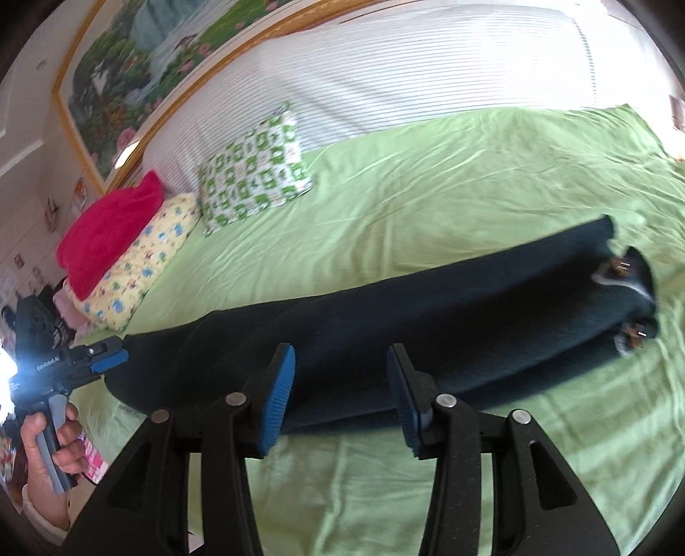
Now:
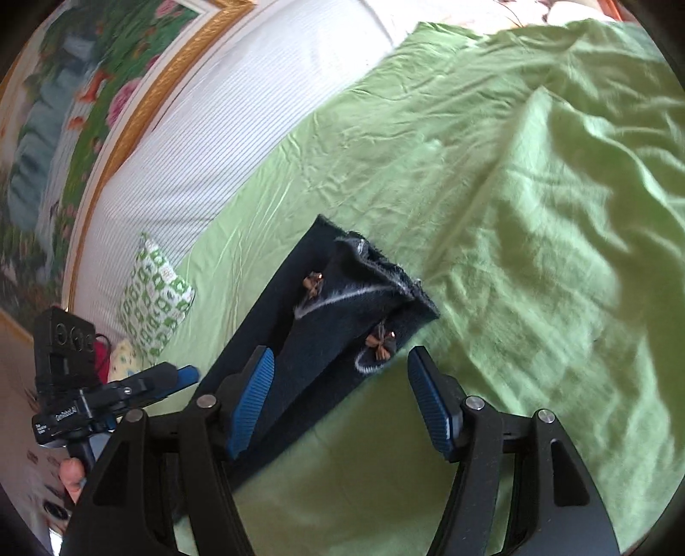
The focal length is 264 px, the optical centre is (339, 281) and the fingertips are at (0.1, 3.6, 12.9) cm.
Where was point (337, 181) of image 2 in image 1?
[552, 185]
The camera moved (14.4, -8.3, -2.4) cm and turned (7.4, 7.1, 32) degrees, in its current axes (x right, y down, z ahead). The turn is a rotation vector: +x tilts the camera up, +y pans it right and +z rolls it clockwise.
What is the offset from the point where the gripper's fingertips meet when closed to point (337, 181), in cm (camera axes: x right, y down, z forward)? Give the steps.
In image 1: (552, 185)
Lens distortion: too large to triangulate
Depth by eye ≈ 29.5 cm
Right of the camera ≈ -0.3 cm
Down from the camera ≈ -11.8 cm
From the fingertips = (right, down, depth) - fingertips = (-0.3, -11.8, 29.5) - (0.1, 3.6, 12.9) = (-0.4, -15.4, 16.6) cm
Is that point where the fingertips would close? no
